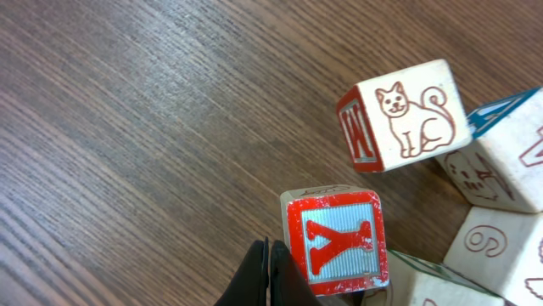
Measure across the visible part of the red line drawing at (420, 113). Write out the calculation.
Real size ≈ 1.8 cm
Opposite edges: (389, 125), (443, 105)
Size in the image = √((443 − 389)² + (125 − 105)²) = 58 px
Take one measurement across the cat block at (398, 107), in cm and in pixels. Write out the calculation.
Real size ≈ 2.9 cm
Opposite edges: (388, 74), (415, 161)
Size in the image = √((415 − 388)² + (161 − 74)²) = 91 px
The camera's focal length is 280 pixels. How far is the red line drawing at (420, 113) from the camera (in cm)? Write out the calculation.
Distance = focal length × real size ÷ size in the image = 280 × 1.8 ÷ 58 = 8.7 cm
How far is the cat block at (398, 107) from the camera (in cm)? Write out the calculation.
Distance = focal length × real size ÷ size in the image = 280 × 2.9 ÷ 91 = 8.9 cm
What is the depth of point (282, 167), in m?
0.116
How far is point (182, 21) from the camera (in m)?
0.119
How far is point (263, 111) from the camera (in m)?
0.117
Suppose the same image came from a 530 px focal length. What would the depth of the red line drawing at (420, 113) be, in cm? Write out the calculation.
Distance = focal length × real size ÷ size in the image = 530 × 1.8 ÷ 58 = 16.4 cm
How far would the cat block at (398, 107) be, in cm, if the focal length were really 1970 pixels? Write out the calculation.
Distance = focal length × real size ÷ size in the image = 1970 × 2.9 ÷ 91 = 62.8 cm
